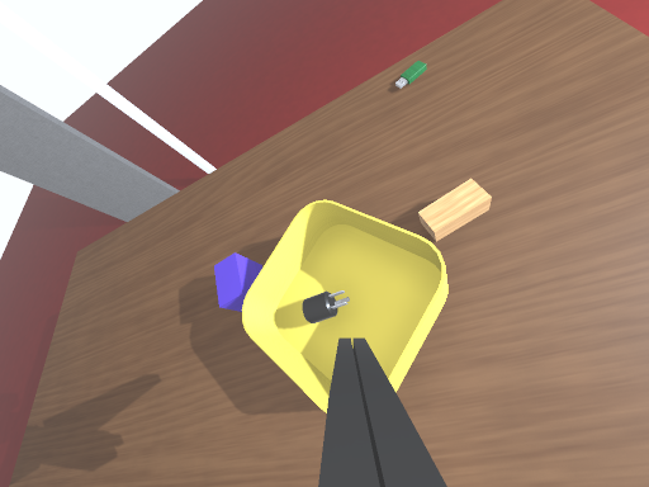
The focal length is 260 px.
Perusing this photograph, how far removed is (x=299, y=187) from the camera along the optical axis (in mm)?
390

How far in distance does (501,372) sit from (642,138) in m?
0.241

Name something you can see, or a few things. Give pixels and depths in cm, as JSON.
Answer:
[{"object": "block", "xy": [455, 209], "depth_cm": 25.2}, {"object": "bin", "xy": [369, 283], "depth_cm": 28.6}, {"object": "plug", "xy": [322, 306], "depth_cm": 27.0}]

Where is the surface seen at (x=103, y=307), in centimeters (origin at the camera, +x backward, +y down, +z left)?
(-50.2, 12.4, 42.8)

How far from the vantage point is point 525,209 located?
9.80 inches

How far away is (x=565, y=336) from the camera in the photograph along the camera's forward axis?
0.671 feet

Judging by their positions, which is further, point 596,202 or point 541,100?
point 541,100

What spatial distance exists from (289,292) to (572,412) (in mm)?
271

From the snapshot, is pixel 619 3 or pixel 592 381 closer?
pixel 592 381

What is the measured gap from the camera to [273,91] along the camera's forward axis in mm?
1847

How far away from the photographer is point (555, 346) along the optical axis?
20.5 centimetres

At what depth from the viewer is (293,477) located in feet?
0.827

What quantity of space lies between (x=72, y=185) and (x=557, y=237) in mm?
2289

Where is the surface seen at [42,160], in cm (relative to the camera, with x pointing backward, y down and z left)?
(-144.2, -46.2, 156.8)

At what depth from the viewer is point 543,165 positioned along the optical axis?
0.256 metres

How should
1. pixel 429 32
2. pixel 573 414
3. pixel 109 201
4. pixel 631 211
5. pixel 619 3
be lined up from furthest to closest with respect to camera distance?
pixel 109 201 > pixel 429 32 > pixel 619 3 > pixel 631 211 > pixel 573 414

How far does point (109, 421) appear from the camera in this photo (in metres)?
0.385

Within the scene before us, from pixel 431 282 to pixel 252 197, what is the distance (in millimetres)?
305
